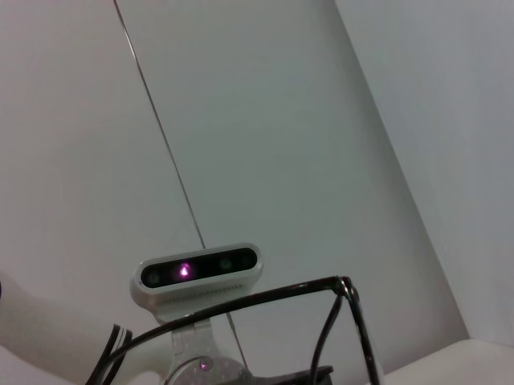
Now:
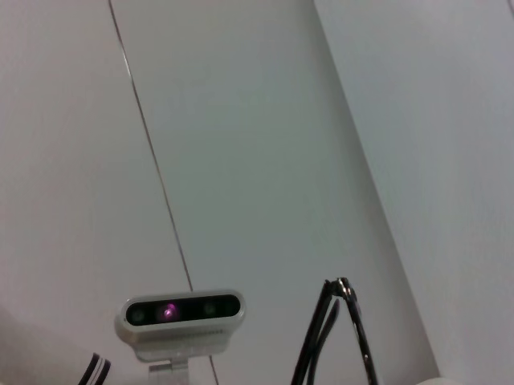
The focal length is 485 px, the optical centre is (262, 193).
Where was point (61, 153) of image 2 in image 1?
[69, 129]
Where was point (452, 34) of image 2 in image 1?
out of view
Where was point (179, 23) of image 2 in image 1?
out of view
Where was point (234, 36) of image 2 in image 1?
out of view
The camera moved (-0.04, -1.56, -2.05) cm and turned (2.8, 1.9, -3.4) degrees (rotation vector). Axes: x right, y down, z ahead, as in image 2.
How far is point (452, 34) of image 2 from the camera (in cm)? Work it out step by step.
In image 1: out of view, so can't triangulate
Estimated depth ≈ 61.3 cm
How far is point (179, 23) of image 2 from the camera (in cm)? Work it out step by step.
In image 1: out of view, so can't triangulate
Estimated depth ≈ 71.7 cm
